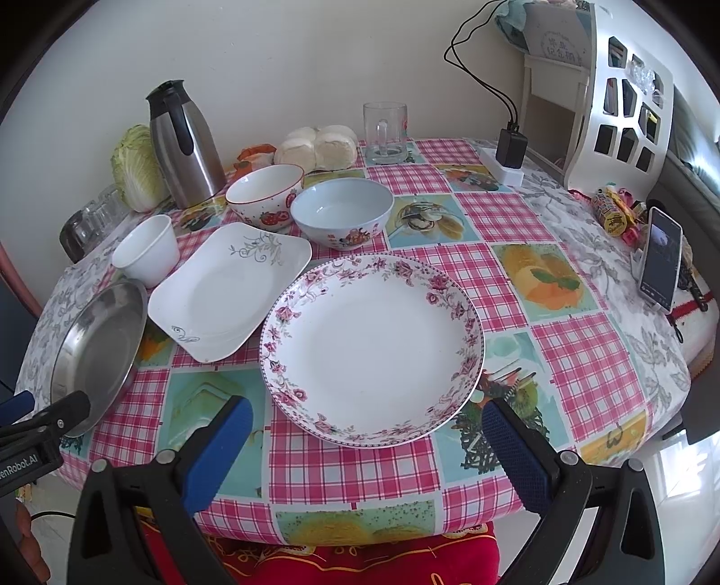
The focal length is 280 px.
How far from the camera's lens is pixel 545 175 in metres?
0.450

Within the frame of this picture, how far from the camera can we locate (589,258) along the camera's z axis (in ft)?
0.965

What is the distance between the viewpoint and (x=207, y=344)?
0.232 meters

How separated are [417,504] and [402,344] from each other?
0.433 feet

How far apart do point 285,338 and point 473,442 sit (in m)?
0.178

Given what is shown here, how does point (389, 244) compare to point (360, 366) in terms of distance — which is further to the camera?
point (389, 244)

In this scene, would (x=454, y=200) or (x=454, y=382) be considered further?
(x=454, y=200)

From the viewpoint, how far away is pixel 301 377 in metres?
0.220

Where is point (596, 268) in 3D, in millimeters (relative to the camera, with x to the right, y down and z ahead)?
(323, -68, 282)

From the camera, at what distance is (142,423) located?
0.644 feet

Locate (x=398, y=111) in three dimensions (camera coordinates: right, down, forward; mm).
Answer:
(57, -360, 384)

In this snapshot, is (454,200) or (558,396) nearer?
(558,396)

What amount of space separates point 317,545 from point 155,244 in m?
0.384

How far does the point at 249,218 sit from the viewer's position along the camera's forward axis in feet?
1.053

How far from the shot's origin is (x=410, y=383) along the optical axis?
8.44 inches

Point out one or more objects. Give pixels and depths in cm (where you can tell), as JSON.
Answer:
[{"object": "floral plate", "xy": [371, 348], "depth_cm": 23.5}, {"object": "phone", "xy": [660, 258]}]

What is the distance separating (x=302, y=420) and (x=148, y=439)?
17.3 centimetres

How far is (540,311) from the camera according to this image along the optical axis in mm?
250
